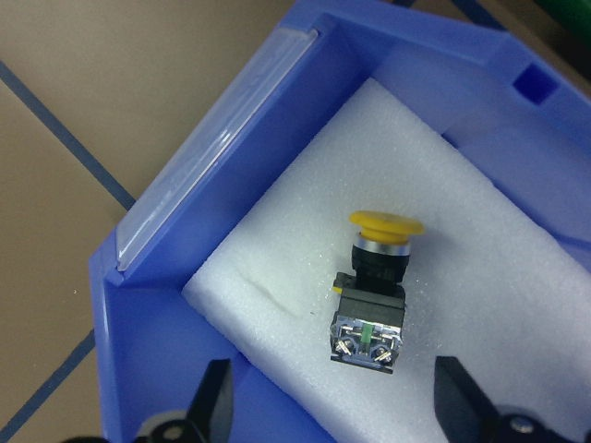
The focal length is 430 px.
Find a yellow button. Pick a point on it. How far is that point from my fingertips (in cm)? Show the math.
Where the fingertips would meet: at (331, 376), depth ≈ 16.0 cm
Yellow button: at (384, 228), depth ≈ 20.2 cm
Ahead = object depth - fingertip depth = 20.2 - 16.0 = 4.2 cm
Right of the fingertips ≈ 2.8 cm
Down from the fingertips ≈ -5.5 cm
Straight-line distance = √(ahead² + right² + down²) = √(4.2² + 2.8² + (-5.5)²) = 7.5 cm
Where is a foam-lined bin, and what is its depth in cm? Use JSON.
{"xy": [483, 91], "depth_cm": 14.0}
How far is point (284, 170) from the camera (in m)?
0.25
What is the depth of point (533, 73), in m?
0.12
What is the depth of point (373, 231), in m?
0.21
